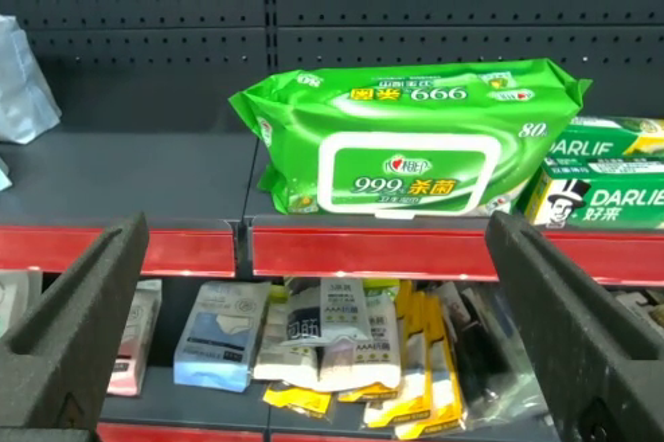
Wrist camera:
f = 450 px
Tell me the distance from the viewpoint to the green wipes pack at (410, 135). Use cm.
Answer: 27.4 cm
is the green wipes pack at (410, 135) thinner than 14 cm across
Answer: yes
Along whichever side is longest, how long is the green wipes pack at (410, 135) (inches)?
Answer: 7.4 in
